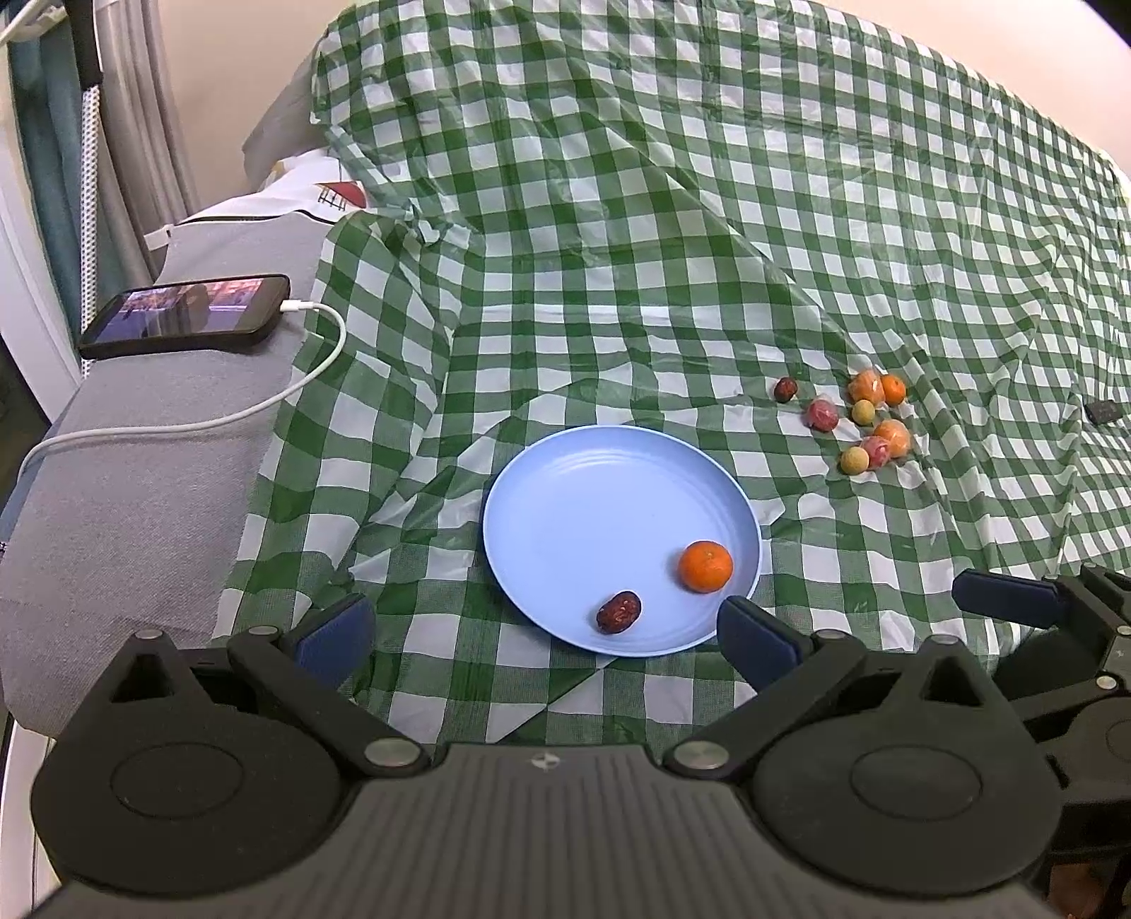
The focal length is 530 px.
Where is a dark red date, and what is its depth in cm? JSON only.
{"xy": [618, 613], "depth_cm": 31.6}
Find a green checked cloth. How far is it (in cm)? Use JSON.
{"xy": [634, 212], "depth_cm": 55.8}
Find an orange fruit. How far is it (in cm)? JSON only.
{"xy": [705, 563], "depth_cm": 33.8}
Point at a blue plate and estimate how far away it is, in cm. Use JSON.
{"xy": [594, 512], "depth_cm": 39.0}
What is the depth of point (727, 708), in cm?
29.6
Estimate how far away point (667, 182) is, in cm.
51.8
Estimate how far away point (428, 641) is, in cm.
31.3
